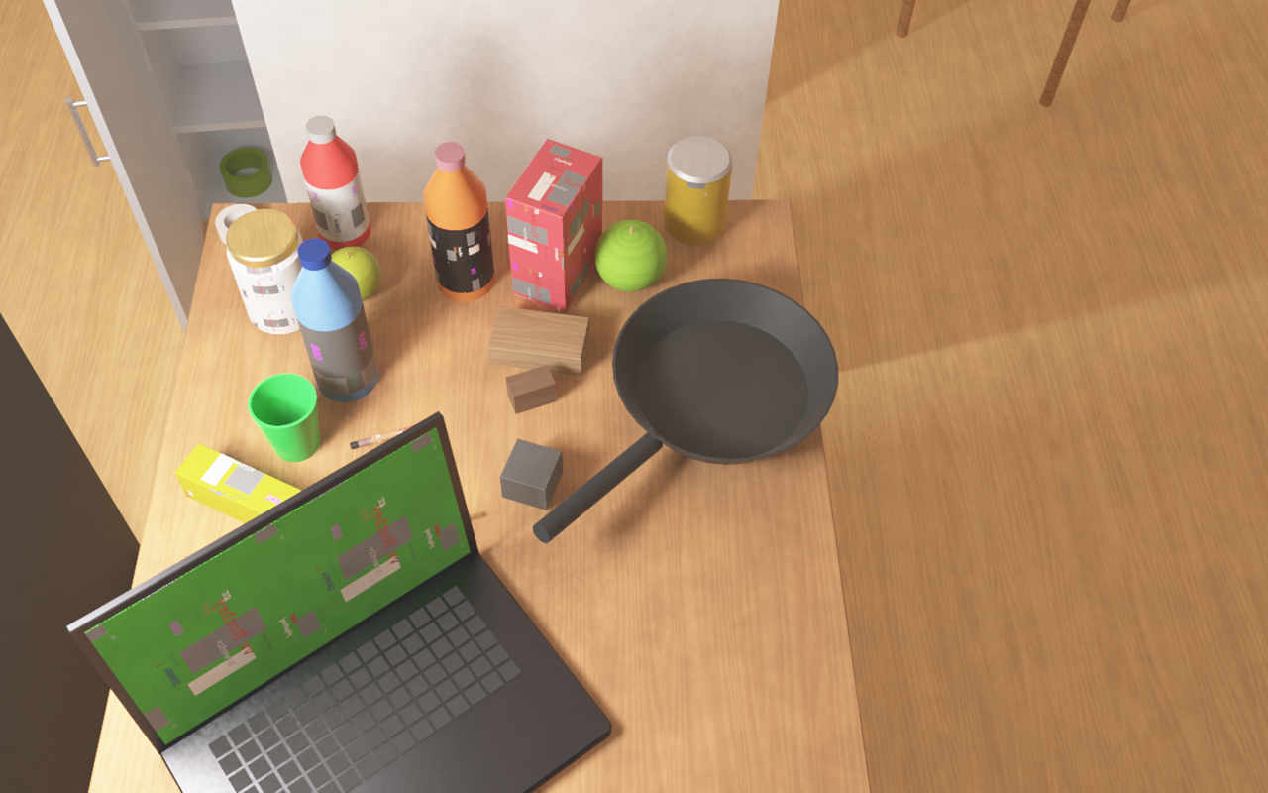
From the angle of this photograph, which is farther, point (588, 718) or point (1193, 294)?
point (1193, 294)

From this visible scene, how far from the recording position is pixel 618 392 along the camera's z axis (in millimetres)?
1350

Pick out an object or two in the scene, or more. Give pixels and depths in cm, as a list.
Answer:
- block (531, 474): 129.5 cm
- bottle (333, 325): 128.4 cm

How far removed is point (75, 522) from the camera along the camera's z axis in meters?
1.967

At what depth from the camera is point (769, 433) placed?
1.374 metres

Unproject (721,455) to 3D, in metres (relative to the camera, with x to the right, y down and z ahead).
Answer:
(0.092, 0.062, 1.357)

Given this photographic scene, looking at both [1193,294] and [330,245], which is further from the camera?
[1193,294]

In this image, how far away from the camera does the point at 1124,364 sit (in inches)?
99.89

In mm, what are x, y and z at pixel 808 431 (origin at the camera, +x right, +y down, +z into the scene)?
(179, 36, 1327)

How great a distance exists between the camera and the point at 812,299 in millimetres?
2612

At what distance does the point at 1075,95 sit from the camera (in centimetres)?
297.7

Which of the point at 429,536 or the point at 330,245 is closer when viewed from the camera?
the point at 429,536

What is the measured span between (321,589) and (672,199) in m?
0.606

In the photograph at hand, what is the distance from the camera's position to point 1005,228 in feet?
8.976

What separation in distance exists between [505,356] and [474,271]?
0.348 feet

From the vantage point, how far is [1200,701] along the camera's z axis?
214.1 centimetres

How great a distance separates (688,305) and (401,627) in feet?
1.572

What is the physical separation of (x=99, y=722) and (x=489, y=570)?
1.112m
